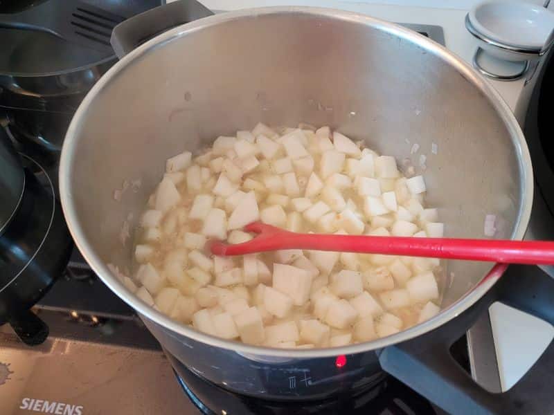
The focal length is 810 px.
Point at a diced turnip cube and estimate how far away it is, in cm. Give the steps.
Pixel: (292, 282)
Edges: (273, 265), (309, 297)
Apparent size = sqrt((309 - 273)**2 + (297 - 265)**2) = 48 px
True size ~ 3.0 cm
Depth = focal length * true size / apparent size = 810 * 3.0 / 48 = 50.6 cm
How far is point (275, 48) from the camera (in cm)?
55.4
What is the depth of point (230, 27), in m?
0.53
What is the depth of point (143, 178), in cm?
57.3
